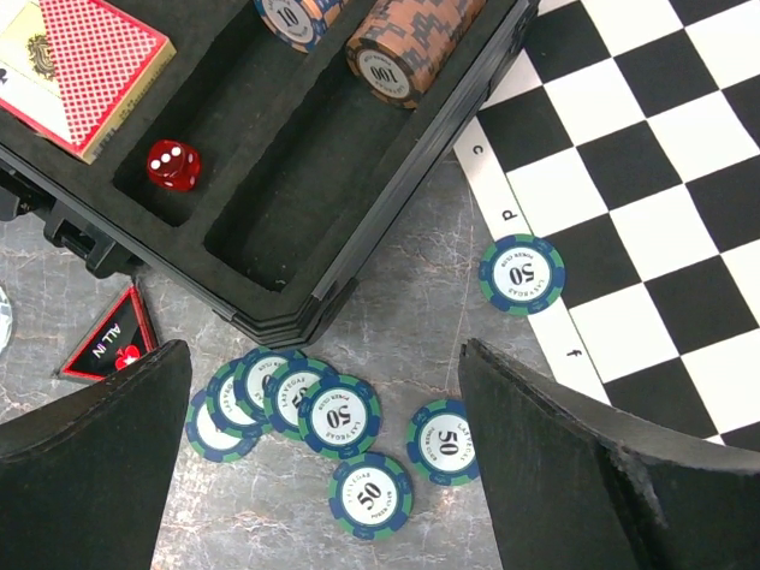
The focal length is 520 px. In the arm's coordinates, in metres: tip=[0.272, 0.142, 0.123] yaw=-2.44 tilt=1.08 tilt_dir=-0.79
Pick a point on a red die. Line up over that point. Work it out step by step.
Red die: at (173, 165)
Going straight down, the gripper lands at: (360, 366)
Error right in the image ≈ -0.074 m
Error up in the image ≈ 0.084 m
Image right, in the arm's axes = (cos(yaw), sin(yaw)) = (cos(-2.44), sin(-2.44)) = (-0.764, -0.645)
Image up, in the arm's axes = (-sin(yaw), cos(yaw)) = (0.645, -0.764)
Move = error right × image right + error up × image up = -0.074 × (-0.764, -0.645) + 0.084 × (0.645, -0.764) = (0.111, -0.016) m
New position = tip + move = (0.272, 0.142) + (0.111, -0.016) = (0.383, 0.126) m
Length of the move = √(0.111² + (-0.016)²) = 0.112 m
Lined up before moving (within 0.02 m)? 0.112 ≥ 0.02, so no
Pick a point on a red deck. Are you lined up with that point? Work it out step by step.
Red deck: at (63, 59)
Going straight down, the gripper lands at: (360, 366)
Error right in the image ≈ -0.124 m
Error up in the image ≈ 0.131 m
Image right, in the arm's axes = (cos(yaw), sin(yaw)) = (cos(-2.44), sin(-2.44)) = (-0.764, -0.645)
Image up, in the arm's axes = (-sin(yaw), cos(yaw)) = (0.645, -0.764)
Move = error right × image right + error up × image up = -0.124 × (-0.764, -0.645) + 0.131 × (0.645, -0.764) = (0.179, -0.020) m
New position = tip + move = (0.272, 0.142) + (0.179, -0.020) = (0.451, 0.122) m
Length of the move = √(0.179² + (-0.020)²) = 0.180 m
Lined up (within 0.02 m)? 0.180 ≥ 0.02, so no
